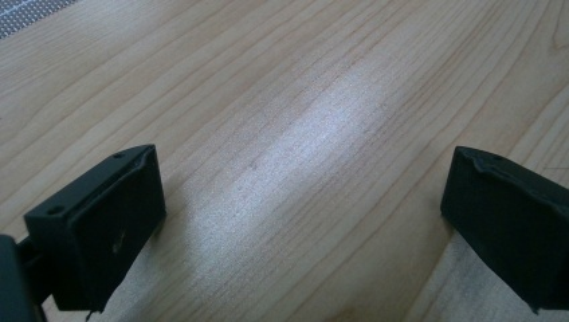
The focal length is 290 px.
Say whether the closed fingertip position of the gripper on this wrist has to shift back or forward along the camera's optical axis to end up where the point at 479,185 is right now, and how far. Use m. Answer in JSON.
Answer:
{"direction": "back", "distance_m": 0.034}

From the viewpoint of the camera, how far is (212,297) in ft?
0.28

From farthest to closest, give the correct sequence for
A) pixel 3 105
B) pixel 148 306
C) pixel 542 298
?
pixel 3 105 → pixel 148 306 → pixel 542 298

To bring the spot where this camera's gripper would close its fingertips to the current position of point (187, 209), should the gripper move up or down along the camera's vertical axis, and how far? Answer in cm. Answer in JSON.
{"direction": "down", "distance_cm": 2.1}

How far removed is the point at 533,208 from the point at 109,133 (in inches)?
5.03

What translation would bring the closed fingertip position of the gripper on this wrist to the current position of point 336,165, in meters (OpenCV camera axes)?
(0.014, 0.006, -0.004)

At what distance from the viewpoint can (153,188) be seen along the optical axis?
81mm

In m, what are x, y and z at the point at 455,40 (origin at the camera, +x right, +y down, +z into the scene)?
(0.076, -0.053, 0.128)

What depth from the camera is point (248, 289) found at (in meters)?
0.09

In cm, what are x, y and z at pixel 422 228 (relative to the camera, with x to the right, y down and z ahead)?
(4.5, 2.2, 9.6)

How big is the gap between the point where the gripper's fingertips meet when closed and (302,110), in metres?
0.02

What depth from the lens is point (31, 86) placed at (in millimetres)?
114

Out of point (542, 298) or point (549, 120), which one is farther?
point (549, 120)

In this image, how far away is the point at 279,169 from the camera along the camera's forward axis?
0.338 ft

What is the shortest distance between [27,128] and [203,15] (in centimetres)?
8.3

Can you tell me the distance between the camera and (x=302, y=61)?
0.12 meters

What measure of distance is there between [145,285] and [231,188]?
0.128ft

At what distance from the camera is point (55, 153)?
104 mm

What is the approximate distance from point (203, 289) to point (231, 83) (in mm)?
76

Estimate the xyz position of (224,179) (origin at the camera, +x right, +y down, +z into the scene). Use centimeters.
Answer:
(-2.1, 0.6, 10.1)

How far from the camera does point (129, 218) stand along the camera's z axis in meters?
0.07

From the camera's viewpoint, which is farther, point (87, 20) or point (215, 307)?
point (87, 20)

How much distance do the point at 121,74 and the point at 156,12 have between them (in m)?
0.04

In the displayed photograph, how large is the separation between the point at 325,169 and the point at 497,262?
2.14 inches

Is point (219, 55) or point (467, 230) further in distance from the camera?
point (219, 55)

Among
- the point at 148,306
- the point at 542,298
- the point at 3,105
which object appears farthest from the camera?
the point at 3,105

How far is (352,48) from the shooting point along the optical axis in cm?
12.5
